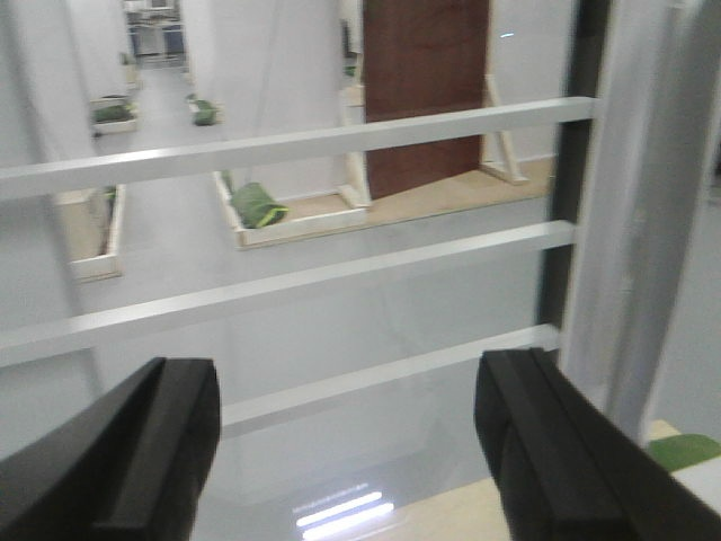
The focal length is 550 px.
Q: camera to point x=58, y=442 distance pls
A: around 86 millimeters
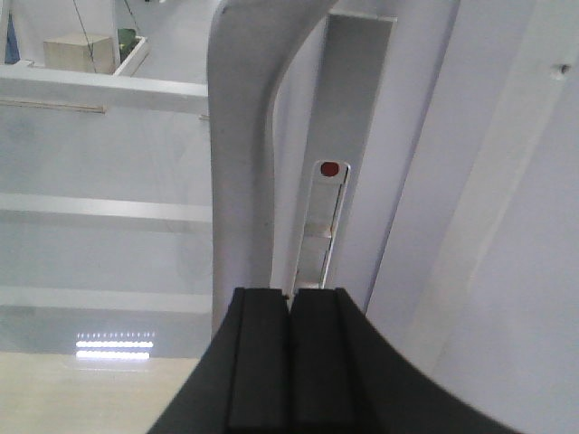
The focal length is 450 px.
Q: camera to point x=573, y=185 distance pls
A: around 230 millimeters
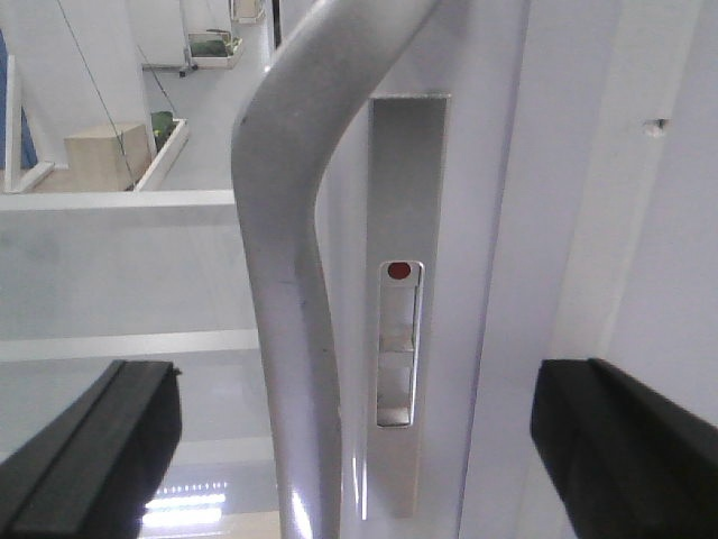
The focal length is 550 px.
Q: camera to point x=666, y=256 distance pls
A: around 229 millimeters
